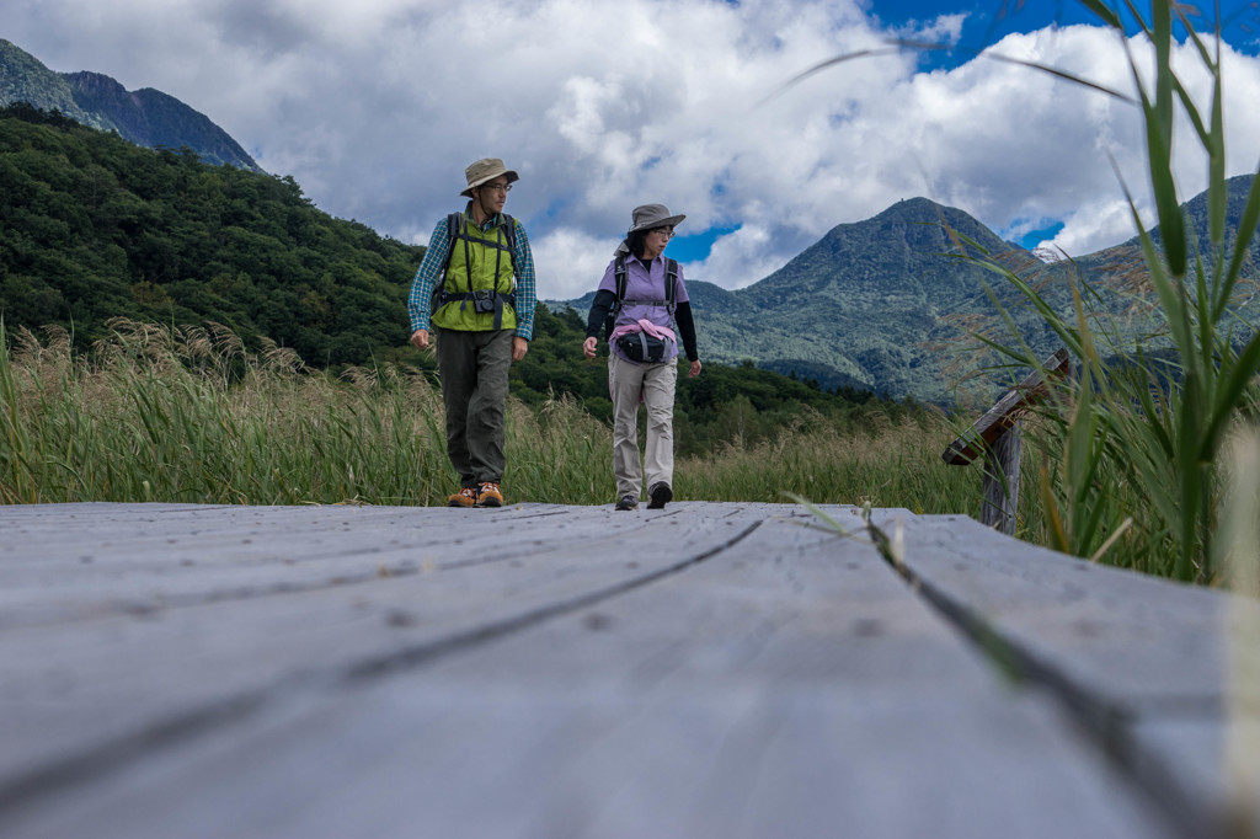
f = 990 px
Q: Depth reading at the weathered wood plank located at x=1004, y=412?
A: It's 4.12 m away.
